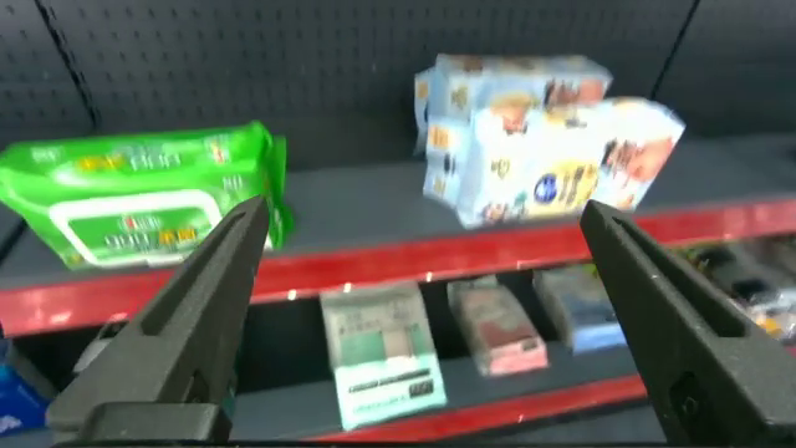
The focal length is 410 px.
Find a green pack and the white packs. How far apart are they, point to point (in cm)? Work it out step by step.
Green pack: at (143, 205), depth ≈ 30.4 cm
White packs: at (547, 156), depth ≈ 38.3 cm
Gap across the image ≈ 33.5 cm
Depth gap = 38.3 - 30.4 = 7.9 cm
Distance = sqrt(gap across the image^2 + depth gap^2) = sqrt(33.5^2 + 7.9^2) = 34.4 cm
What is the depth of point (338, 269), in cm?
39.2
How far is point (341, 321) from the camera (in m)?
0.671
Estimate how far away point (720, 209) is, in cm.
46.9
